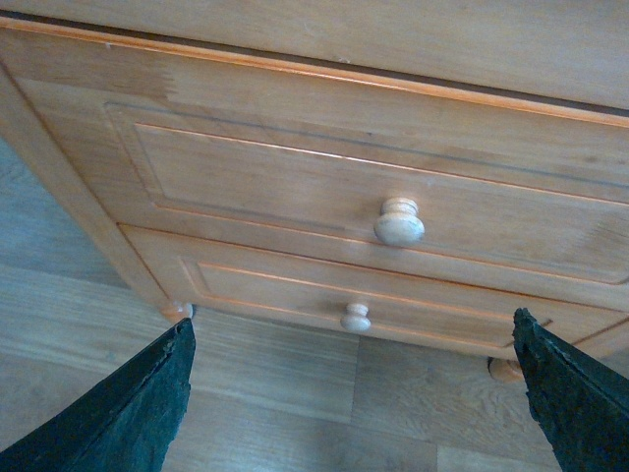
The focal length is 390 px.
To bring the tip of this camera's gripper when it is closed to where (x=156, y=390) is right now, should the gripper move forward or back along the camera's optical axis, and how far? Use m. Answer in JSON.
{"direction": "back", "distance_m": 0.019}

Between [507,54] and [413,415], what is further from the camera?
[413,415]

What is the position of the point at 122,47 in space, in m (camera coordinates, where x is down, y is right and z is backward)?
(-0.074, -0.074, -0.148)

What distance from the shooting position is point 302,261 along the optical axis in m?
0.273

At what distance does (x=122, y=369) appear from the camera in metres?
0.079

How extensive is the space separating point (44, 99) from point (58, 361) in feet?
1.341

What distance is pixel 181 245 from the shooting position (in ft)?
0.931

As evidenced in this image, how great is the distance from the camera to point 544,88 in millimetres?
136

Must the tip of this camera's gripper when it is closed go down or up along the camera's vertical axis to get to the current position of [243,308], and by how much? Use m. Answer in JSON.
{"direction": "down", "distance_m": 0.044}

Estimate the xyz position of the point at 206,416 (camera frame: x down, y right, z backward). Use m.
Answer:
(0.203, -0.125, -0.450)

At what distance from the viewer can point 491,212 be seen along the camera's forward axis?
0.193 metres

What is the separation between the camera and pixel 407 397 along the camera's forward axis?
0.470 metres

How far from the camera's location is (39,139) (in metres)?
0.203

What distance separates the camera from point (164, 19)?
0.138 meters

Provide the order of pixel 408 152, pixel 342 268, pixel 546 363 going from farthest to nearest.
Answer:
pixel 342 268, pixel 408 152, pixel 546 363

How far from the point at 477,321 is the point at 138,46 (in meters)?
0.295

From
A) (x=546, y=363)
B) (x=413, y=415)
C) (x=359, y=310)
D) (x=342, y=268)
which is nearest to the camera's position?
(x=546, y=363)

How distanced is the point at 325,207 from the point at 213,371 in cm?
34.1

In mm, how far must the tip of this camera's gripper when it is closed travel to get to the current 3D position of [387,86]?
93

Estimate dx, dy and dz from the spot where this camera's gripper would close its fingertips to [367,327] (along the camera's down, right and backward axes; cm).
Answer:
(4.8, 3.4, -21.7)

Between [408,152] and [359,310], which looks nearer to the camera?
[408,152]

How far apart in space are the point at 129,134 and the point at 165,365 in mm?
143

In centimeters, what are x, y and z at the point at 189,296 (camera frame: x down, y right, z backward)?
(5.5, -12.4, -38.6)

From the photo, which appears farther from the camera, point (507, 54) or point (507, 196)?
point (507, 196)

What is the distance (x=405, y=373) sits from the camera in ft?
1.590

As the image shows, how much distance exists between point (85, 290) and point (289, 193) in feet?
1.435

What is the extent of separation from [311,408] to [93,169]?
35.8cm
